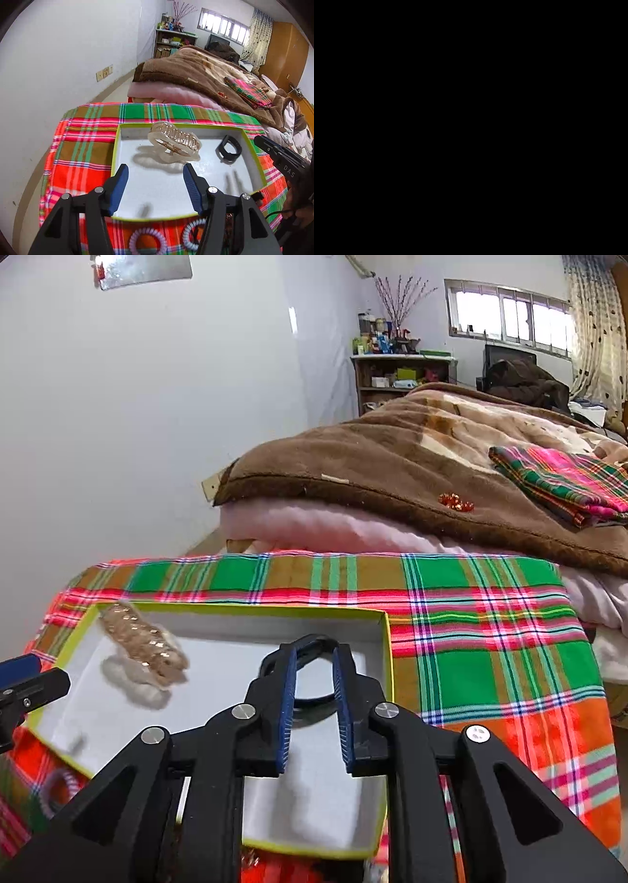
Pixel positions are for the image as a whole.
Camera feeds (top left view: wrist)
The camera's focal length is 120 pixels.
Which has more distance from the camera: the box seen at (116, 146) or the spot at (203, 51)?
The spot at (203, 51).
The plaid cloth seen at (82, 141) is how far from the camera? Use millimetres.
201 mm.
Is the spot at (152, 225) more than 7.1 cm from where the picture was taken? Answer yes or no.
Yes.
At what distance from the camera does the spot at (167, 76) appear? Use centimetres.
38.7 cm.
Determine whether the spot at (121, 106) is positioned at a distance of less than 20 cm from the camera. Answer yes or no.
No.
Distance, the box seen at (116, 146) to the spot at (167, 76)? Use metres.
0.323 m.
